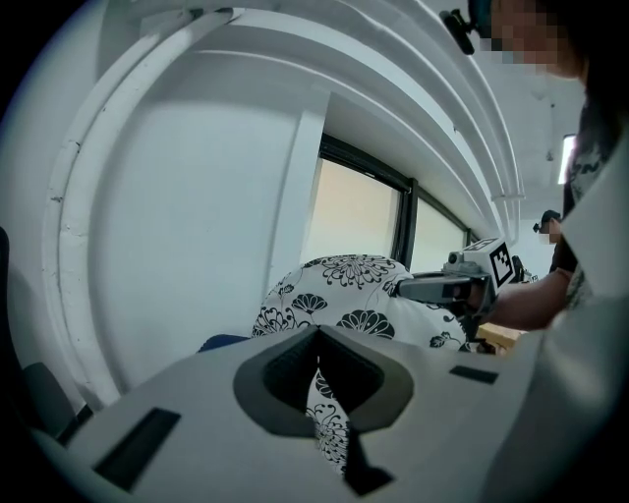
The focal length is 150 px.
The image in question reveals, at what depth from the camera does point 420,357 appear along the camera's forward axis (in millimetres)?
54

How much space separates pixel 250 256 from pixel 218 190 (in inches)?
9.34

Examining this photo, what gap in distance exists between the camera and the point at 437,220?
1349 mm

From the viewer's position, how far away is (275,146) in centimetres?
44.6

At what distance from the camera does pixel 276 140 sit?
0.445 meters

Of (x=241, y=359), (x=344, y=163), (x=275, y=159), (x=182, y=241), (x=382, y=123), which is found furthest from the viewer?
(x=344, y=163)

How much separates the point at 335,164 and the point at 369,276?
0.920 m

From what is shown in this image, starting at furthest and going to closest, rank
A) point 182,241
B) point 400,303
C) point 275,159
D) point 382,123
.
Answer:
point 382,123
point 275,159
point 182,241
point 400,303

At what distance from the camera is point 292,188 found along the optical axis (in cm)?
46.5

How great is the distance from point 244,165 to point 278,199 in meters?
0.165

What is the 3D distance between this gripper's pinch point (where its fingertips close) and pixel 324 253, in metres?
0.809

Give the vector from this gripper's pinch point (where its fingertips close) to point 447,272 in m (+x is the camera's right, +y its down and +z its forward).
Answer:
(0.216, -0.018, 0.090)

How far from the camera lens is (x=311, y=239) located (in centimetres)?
87.8

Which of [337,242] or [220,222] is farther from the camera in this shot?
[337,242]

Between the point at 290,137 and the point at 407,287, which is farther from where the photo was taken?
the point at 290,137

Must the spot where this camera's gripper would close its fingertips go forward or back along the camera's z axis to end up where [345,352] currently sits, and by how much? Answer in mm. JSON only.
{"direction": "back", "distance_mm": 33}

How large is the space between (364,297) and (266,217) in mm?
395

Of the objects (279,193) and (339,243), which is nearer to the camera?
(279,193)

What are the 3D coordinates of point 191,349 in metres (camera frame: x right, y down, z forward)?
(-0.450, 0.355, 0.387)

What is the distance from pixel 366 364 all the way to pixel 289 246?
43.4cm

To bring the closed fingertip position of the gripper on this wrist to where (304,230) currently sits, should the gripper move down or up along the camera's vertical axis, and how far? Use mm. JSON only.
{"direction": "up", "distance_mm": 125}

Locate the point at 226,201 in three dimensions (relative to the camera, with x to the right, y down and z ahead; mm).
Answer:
(-277, -157, 412)

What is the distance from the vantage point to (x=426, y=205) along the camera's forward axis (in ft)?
4.085

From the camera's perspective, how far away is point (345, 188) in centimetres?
92.8

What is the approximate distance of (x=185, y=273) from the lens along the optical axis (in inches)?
14.93

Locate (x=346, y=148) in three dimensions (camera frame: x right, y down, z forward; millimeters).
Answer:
(202, -666, 833)

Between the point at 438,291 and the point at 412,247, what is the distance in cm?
108.4
